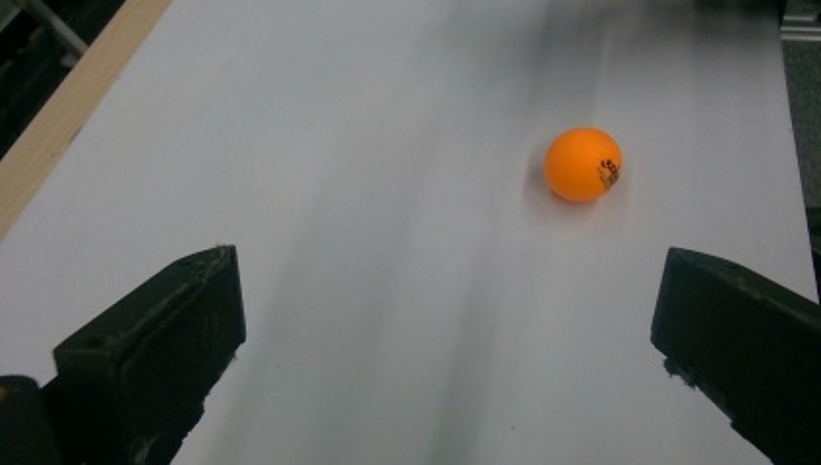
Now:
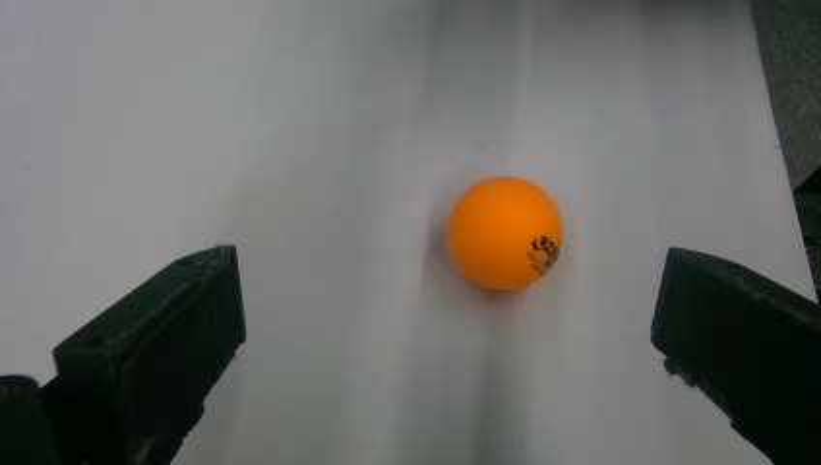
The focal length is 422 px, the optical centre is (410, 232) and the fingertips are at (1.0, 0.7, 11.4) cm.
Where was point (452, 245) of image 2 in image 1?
[545, 167]
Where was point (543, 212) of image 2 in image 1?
[609, 146]
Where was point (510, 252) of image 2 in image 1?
[585, 168]
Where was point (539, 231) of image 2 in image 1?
[605, 156]
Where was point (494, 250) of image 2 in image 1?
[575, 167]
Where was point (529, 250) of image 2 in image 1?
[598, 167]
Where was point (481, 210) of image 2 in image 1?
[567, 143]
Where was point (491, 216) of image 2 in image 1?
[574, 146]
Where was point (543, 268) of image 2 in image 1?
[607, 182]
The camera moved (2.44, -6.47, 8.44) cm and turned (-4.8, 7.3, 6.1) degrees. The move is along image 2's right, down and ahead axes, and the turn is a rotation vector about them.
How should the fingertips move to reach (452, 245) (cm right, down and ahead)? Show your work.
Same point in image 1: (545, 167)
Lens distortion: small
Corrected for the turn = (545, 167) rotated by (4.8, -7.3, -6.1) degrees = (480, 122)
Shift in y = 122 − 245 = -123 px
Pixels from centre = 122 − 232 = -110 px
Depth = (focal length × move down − pixels from centre × move ahead) ÷ shift = (422 × (-6.47) − (-110) × 8.44) ÷ (-123) = (-2730.34 − (-928.4)) ÷ (-123) = -1801.94 ÷ (-123) = 14.6 cm
Right of the camera = (x − centre x) × depth ÷ focal length = (452 − 410) × 14.6 ÷ 422 = 1.5 cm
Down from the camera = (y − centre y) × depth ÷ focal length = (245 − 232) × 14.6 ÷ 422 = 0.4 cm
From the fingertips = (right, down, depth) − fingertips = (1.5, 0.4, 14.6) − (1.0, 0.7, 11.4) = (0.5, -0.3, 3.2) cm
Between the fingers? no
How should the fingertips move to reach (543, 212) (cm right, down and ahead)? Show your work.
Same point in image 1: (609, 146)
Lens distortion: small
Corrected for the turn = (609, 146) rotated by (4.8, -7.3, -6.1) degrees = (539, 96)
Shift in y = 96 − 212 = -116 px
Pixels from centre = 96 − 232 = -136 px
Depth = (focal length × move down − pixels from centre × move ahead) ÷ shift = (422 × (-6.47) − (-136) × 8.44) ÷ (-116) = (-2730.34 − (-1147.84)) ÷ (-116) = -1582.5 ÷ (-116) = 13.6 cm
Right of the camera = (x − centre x) × depth ÷ focal length = (543 − 410) × 13.6 ÷ 422 = 4.3 cm
Down from the camera = (y − centre y) × depth ÷ focal length = (212 − 232) × 13.6 ÷ 422 = -0.6 cm
From the fingertips = (right, down, depth) − fingertips = (4.3, -0.6, 13.6) − (1.0, 0.7, 11.4) = (3.3, -1.3, 2.2) cm
Between the fingers? no
